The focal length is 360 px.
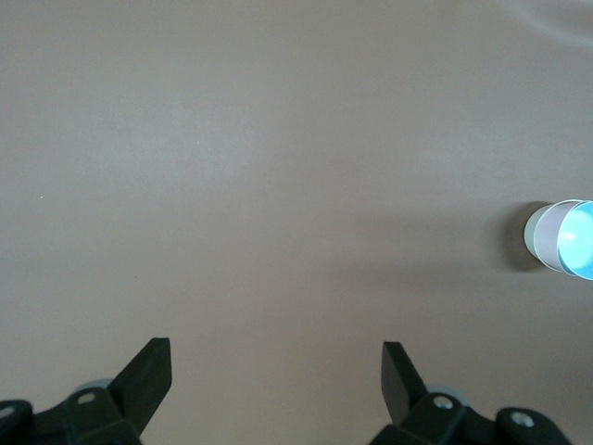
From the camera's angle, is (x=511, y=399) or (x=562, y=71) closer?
(x=562, y=71)

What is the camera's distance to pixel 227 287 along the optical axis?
2.043 feet

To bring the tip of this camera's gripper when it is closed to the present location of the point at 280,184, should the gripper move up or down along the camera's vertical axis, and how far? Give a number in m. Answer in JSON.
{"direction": "up", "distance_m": 0.132}

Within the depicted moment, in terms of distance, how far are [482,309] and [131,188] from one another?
0.64m

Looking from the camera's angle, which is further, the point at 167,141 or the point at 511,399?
the point at 511,399

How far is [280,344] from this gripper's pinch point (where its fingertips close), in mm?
491

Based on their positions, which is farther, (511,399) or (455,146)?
(511,399)

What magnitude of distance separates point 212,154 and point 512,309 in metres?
0.58

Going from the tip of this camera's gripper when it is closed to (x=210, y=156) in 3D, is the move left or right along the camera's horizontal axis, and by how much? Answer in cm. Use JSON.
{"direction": "left", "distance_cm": 13.7}

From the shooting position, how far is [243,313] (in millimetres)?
628

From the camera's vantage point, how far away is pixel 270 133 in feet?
1.95

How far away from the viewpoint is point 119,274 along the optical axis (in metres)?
0.62

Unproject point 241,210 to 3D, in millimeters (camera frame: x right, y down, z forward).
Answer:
(-98, -26, 609)

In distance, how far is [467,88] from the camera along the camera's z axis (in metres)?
0.59

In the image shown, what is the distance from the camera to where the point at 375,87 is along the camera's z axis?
1.924ft

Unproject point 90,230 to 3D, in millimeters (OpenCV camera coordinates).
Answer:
(-359, 7, 612)

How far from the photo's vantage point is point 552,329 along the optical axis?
0.62 m

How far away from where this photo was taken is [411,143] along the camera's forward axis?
1.956 feet

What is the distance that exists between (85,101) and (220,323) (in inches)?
17.12

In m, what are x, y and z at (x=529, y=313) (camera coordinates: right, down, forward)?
(0.403, 0.153, 0.623)

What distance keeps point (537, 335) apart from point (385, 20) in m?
0.59

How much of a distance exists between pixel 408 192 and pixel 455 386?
357 millimetres

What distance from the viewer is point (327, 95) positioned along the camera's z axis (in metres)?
0.59

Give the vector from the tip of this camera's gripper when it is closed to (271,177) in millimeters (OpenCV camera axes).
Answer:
(-36, -144, 438)

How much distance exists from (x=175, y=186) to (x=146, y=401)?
0.52 meters
